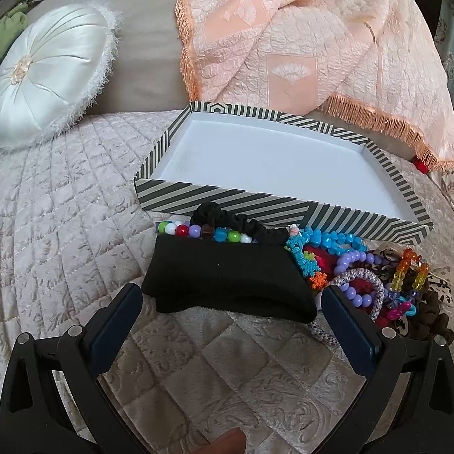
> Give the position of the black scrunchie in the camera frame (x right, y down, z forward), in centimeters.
(-1.6, -1.1, 14.6)
